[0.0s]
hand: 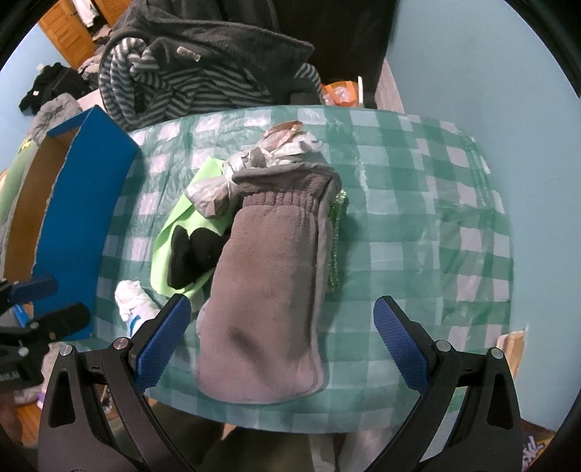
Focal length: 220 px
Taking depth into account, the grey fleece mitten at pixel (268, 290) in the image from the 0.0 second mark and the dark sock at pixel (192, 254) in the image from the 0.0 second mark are 8.3 centimetres apart.
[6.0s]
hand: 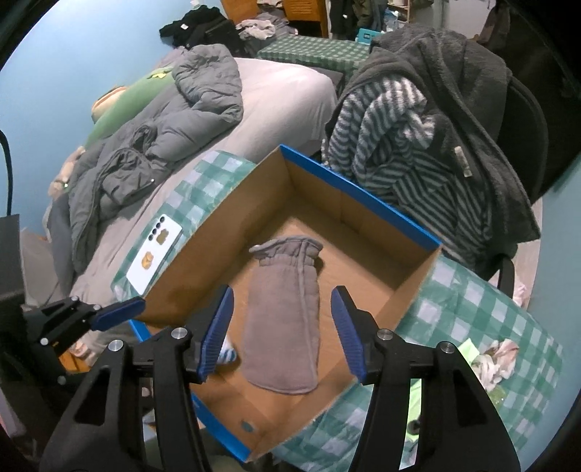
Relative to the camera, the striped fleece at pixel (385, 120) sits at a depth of 32.0 centimetres.
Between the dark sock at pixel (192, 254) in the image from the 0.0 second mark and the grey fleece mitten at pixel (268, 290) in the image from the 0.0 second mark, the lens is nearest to the grey fleece mitten.
